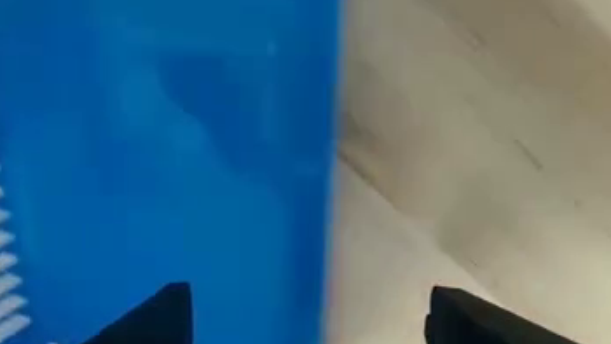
Question: how far away is pixel (411, 130) from the camera in this shot
Answer: 0.117 meters

Question: how far away is pixel (500, 285) from the camera in this shot
Answer: 0.122 meters

Question: how far away is pixel (343, 84) from the camera in this shot
Answer: 0.118 meters

Question: how far away is pixel (287, 318) from the camera in this shot
Answer: 0.140 meters

Question: how far away is pixel (14, 248) from the camera in this shot
Answer: 0.152 meters

Question: how far away is pixel (189, 208) from the camera in this shot
Answer: 0.137 meters

